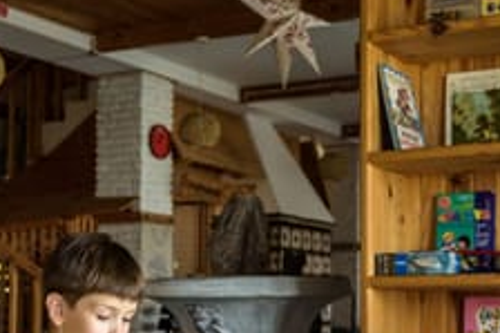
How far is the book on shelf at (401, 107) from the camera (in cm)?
299.1
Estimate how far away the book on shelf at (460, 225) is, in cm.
308.0
